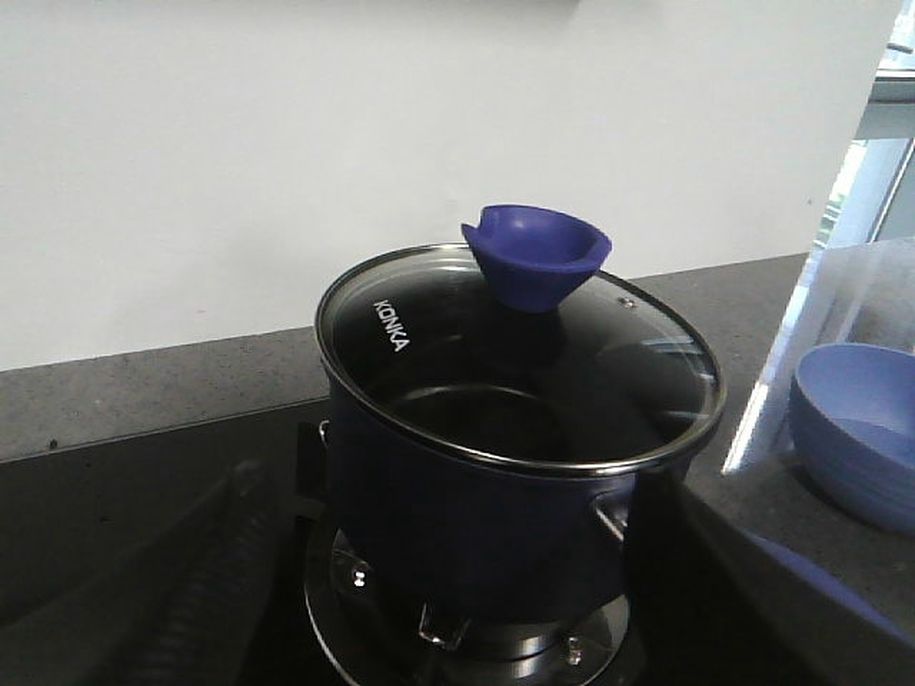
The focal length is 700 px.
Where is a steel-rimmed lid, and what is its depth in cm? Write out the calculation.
Pixel: (389, 335)
Opposite edges: (316, 324), (722, 403)
Size in pixels = √((722 - 316)² + (403 - 324)²) = 414 px
Real size ≈ 15.7 cm
Depth = focal length × real size / size in pixels = 700 × 15.7 / 414 = 26.5 cm
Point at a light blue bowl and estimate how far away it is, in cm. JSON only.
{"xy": [852, 389], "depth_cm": 49.1}
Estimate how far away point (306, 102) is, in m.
0.476
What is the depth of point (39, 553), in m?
0.354
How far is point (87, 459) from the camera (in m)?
0.410
